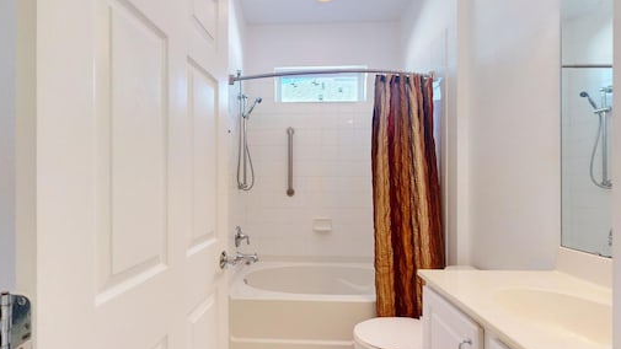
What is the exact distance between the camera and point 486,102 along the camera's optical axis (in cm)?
198

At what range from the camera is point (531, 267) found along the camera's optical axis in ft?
5.32

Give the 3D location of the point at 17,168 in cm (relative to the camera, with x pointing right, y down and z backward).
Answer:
(-37, -1, -45)

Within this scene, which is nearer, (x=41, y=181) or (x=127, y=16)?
(x=41, y=181)

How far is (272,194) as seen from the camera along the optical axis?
3.26 metres

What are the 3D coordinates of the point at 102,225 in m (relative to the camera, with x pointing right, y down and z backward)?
(-0.37, 0.09, -0.64)

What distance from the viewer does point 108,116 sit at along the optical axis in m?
0.66

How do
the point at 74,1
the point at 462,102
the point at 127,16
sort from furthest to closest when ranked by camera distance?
the point at 462,102 → the point at 127,16 → the point at 74,1

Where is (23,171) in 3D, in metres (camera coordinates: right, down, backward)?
(-0.37, 0.00, -0.46)

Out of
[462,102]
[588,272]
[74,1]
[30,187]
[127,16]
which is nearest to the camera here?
[30,187]

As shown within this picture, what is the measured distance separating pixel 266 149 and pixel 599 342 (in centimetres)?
259

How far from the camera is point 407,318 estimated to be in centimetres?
216

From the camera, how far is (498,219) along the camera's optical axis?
1852 mm

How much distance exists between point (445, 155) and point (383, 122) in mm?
434

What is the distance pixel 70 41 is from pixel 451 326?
1239 millimetres

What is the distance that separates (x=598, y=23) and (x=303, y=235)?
2401 mm

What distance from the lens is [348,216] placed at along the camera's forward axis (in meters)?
3.27

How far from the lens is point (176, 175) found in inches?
37.1

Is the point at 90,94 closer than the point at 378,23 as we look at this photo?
Yes

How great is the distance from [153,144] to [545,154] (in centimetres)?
149

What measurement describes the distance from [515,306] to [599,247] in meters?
0.35

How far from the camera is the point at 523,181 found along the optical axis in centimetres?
168

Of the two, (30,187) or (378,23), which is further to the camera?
(378,23)
